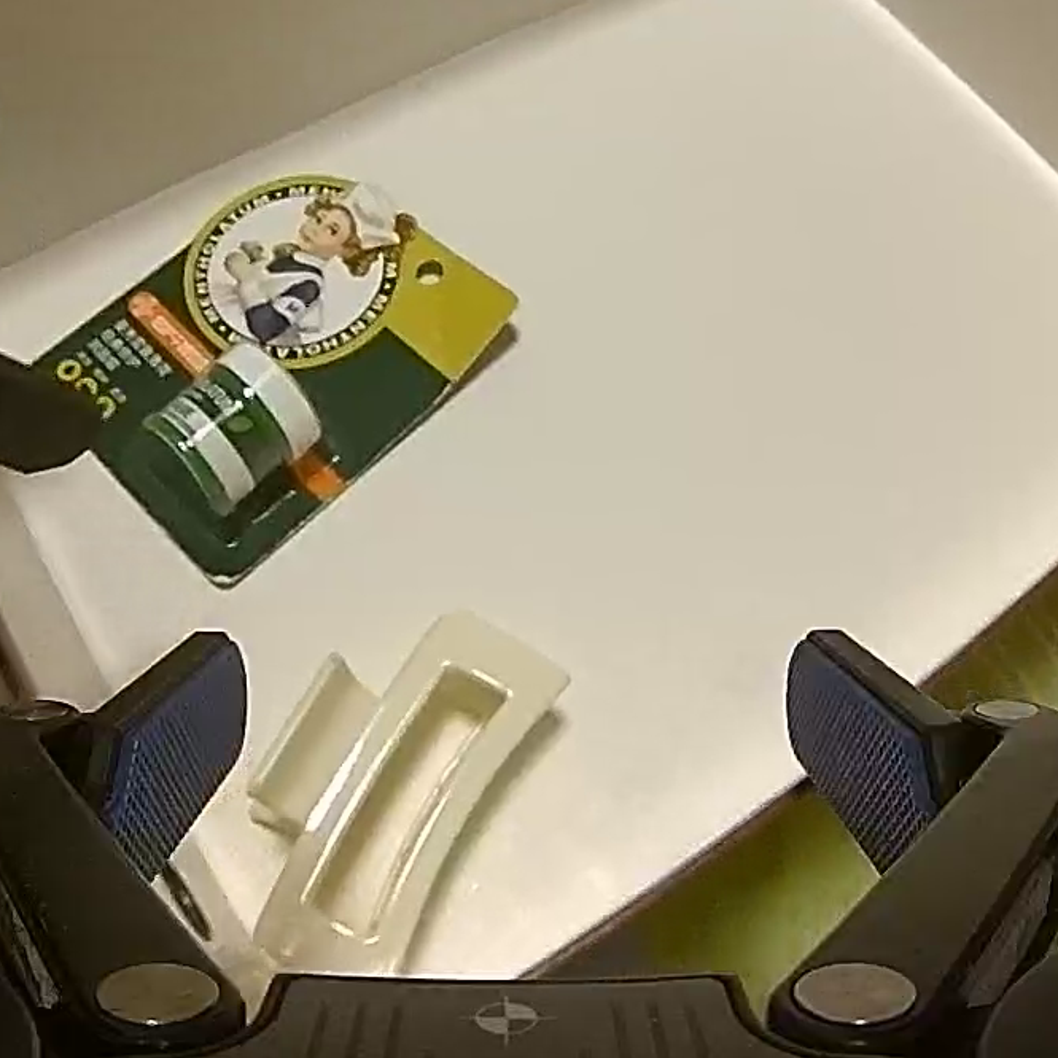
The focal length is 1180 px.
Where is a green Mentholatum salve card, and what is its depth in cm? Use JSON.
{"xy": [309, 323], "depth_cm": 31.1}
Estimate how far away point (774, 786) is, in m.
0.250
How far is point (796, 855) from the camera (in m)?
0.246
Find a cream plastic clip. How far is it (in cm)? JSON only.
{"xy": [369, 783], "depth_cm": 23.4}
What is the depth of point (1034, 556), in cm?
28.2
